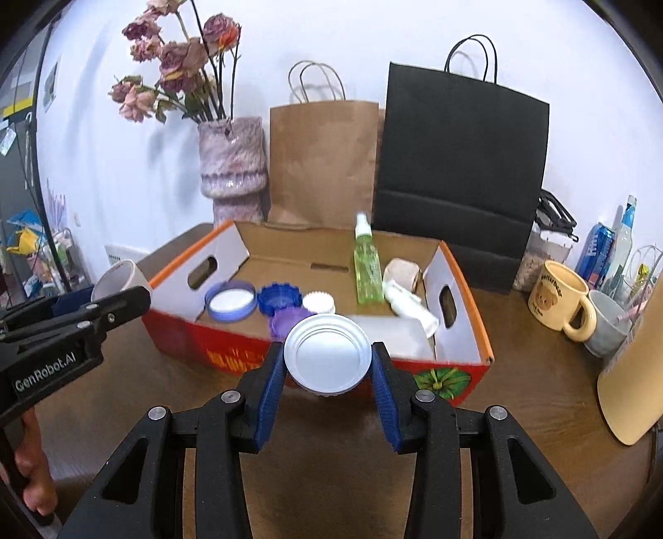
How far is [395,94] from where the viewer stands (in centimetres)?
27.0

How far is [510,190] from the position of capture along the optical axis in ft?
0.912

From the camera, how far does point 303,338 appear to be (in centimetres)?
11.7

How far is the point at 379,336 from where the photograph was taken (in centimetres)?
22.0

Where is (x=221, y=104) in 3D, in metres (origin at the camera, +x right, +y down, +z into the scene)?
(-0.173, -0.287, 0.315)

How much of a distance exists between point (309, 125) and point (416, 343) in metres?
0.371

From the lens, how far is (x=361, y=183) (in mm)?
386

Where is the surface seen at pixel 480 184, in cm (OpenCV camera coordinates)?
(21.6, -13.6, 29.3)

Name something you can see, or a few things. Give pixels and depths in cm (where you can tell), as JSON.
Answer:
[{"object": "white round lid", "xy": [327, 355], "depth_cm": 11.2}, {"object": "small white cap", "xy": [318, 304], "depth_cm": 29.1}, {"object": "yellow mug", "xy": [560, 301]}, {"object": "green spray bottle", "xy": [368, 265], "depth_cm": 30.8}, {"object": "grey cup", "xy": [609, 324]}, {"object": "cream thermos", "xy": [634, 373]}]

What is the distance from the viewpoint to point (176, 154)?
0.519 metres

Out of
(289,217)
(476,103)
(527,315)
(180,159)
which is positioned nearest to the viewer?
(476,103)

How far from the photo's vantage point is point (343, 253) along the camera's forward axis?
37.6cm

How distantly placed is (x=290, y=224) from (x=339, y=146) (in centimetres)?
15.3

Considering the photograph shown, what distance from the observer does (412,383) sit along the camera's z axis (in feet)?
0.278

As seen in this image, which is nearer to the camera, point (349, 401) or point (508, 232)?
point (349, 401)

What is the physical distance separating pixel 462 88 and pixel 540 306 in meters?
0.334

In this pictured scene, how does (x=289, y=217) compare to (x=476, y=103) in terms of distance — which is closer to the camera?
(x=476, y=103)

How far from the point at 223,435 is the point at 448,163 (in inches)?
14.57
